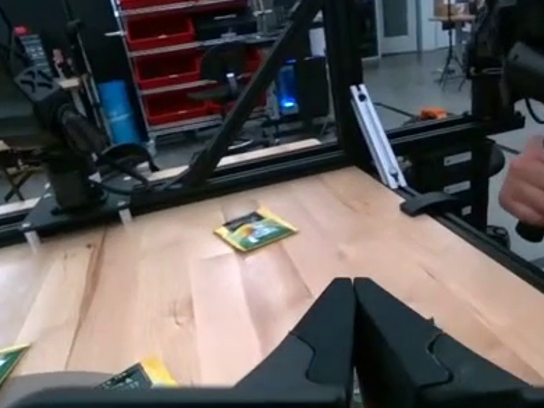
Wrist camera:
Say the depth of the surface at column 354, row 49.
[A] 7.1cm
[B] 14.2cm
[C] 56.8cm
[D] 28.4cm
[C] 56.8cm
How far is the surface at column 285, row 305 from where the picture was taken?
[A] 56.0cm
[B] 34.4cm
[B] 34.4cm
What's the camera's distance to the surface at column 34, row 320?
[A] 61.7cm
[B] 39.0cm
[B] 39.0cm
